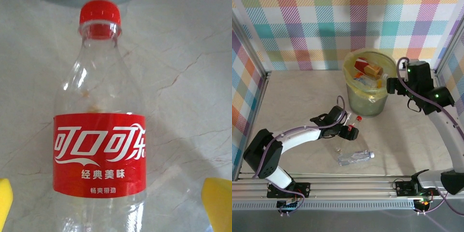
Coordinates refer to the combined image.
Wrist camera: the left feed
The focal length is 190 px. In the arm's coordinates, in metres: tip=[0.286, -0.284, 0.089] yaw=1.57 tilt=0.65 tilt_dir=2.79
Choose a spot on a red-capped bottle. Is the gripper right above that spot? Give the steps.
Red-capped bottle: at (99, 154)
Going straight down, the gripper lands at: (103, 185)
Offset right in the picture ≈ -0.002 m
Offset up in the picture ≈ 0.016 m
Picture right, in the arm's axes = (cos(yaw), sin(yaw)) = (cos(1.57), sin(1.57)) = (0.001, 1.000)
Picture up, in the arm's axes = (-sin(yaw), cos(yaw)) = (-1.000, 0.001)
Move = offset right · picture right + offset up · picture up = -0.002 · (0.001, 1.000) + 0.016 · (-1.000, 0.001) = (-0.016, -0.002) m
Target = tip + move = (0.286, -0.284) + (-0.016, -0.002) = (0.270, -0.286) m
Length of the move = √((-0.016)² + (-0.002)²) = 0.016 m
Lined up (within 0.02 m)? 0.016 < 0.02, so yes
